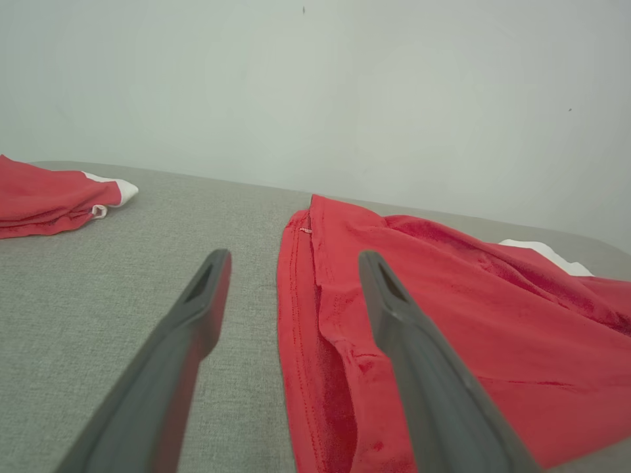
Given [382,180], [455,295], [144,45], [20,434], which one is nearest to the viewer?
[20,434]

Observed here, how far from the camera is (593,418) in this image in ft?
0.758

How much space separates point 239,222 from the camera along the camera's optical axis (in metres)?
0.345

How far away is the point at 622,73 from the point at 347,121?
555 millimetres

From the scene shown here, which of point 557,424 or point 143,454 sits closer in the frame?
point 143,454

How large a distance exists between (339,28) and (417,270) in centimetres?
45.0

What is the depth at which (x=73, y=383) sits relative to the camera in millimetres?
167

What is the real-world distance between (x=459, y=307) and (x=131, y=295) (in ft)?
0.882

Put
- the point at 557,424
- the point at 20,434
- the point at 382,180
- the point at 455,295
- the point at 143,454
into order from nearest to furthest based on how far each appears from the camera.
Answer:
1. the point at 143,454
2. the point at 20,434
3. the point at 557,424
4. the point at 455,295
5. the point at 382,180

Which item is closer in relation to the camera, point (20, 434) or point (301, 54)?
point (20, 434)

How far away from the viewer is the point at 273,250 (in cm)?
31.1

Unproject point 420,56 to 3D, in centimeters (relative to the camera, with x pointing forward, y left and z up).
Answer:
(59.2, -18.5, 31.9)

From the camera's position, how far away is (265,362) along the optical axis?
208 millimetres

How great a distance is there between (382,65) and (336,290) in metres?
0.489

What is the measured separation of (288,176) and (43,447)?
57.7cm

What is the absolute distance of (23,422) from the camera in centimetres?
14.5

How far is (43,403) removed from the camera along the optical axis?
0.155 meters

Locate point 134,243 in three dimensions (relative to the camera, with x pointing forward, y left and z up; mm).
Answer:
(277, 166, -6)

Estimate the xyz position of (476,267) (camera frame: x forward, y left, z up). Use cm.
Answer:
(32.6, -15.7, -3.0)

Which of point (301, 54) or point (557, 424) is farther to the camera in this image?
point (301, 54)

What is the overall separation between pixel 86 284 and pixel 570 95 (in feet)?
2.853

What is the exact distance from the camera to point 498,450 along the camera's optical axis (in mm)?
54

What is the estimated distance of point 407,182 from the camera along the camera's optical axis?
71.1cm
